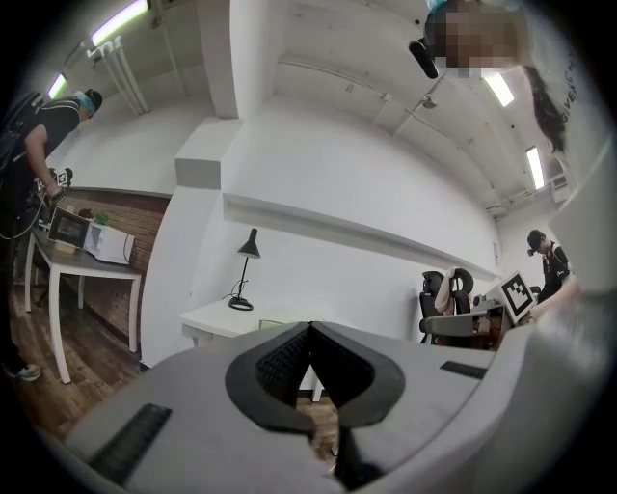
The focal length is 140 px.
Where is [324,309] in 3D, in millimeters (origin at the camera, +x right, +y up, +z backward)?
(117, -492, -1086)

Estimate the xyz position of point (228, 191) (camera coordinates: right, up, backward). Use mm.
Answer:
(-605, 415, -978)

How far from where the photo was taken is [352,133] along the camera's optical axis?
4.652 ft

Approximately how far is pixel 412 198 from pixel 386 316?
4.159 ft

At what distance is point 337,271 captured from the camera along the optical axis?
1174mm

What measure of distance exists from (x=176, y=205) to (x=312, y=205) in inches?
40.88

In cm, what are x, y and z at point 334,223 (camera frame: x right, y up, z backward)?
(20.7, 19.6, -120.7)

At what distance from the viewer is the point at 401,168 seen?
4.776 feet

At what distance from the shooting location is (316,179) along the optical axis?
3.771ft

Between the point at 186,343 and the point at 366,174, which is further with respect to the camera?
the point at 366,174

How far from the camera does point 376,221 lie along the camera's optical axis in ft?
3.869

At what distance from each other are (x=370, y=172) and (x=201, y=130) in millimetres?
1584

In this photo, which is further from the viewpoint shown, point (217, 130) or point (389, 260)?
point (389, 260)

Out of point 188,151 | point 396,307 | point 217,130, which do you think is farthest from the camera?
point 396,307

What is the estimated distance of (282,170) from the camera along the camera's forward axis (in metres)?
1.108

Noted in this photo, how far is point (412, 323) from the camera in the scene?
3.972 feet

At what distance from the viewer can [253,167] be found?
106.3cm

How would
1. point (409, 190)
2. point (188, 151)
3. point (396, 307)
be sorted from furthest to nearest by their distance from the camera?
point (409, 190)
point (396, 307)
point (188, 151)

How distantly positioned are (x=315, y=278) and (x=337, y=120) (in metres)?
1.850

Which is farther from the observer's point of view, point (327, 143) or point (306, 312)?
point (327, 143)

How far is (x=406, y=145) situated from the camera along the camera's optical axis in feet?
5.403

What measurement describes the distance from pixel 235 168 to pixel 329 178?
2.578 ft

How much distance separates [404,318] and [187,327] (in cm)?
165.4
